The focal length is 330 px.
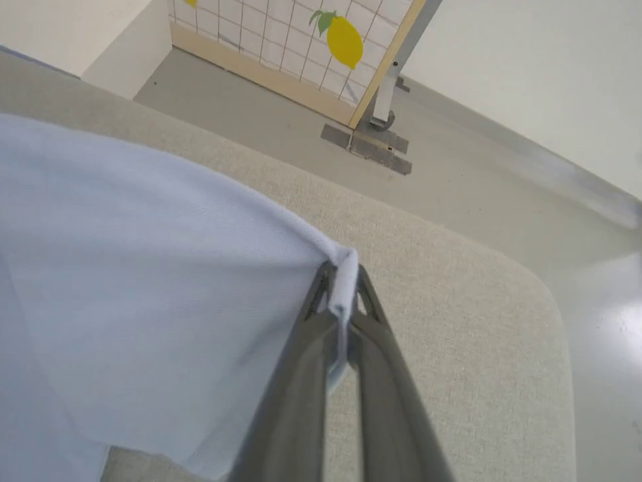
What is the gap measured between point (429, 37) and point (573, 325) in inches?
32.86

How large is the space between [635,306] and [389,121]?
93.1 centimetres

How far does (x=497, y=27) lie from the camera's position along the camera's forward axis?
28.58 inches

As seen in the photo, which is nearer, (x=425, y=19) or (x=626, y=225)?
(x=425, y=19)

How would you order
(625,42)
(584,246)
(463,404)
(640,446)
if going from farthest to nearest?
(584,246), (640,446), (625,42), (463,404)

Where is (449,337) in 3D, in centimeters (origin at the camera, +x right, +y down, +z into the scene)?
(12.1, 9.1, 30.6)

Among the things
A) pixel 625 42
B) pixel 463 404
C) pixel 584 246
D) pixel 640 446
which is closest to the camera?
pixel 463 404

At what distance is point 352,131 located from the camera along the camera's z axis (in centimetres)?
86.4

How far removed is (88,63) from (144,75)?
0.192m

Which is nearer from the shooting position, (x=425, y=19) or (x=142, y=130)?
(x=142, y=130)

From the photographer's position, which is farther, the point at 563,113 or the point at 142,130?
the point at 563,113

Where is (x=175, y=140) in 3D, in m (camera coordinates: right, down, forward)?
(-0.133, -0.092, 0.303)

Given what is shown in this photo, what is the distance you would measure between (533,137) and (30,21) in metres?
1.202

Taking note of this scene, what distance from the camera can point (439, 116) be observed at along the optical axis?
98.6 centimetres

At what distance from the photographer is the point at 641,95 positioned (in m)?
0.752

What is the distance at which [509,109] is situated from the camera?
89.4cm

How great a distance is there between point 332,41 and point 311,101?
0.169 metres

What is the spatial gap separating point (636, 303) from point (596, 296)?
6.74 inches

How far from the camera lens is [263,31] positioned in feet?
2.275

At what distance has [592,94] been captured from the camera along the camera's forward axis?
78.9cm

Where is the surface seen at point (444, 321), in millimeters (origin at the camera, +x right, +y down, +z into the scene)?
(118, 77, 311)

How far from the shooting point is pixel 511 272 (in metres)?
0.382

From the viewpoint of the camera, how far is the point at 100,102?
296 mm
